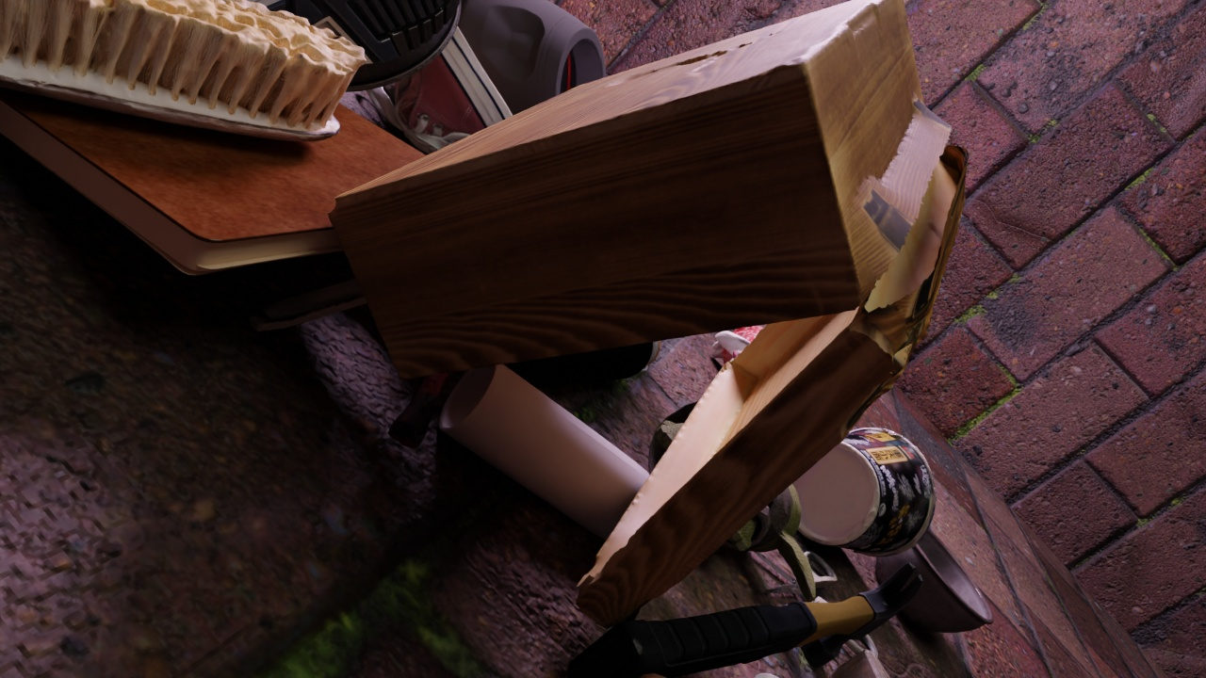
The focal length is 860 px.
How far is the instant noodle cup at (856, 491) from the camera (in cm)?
88.9
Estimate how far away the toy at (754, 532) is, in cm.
68.5
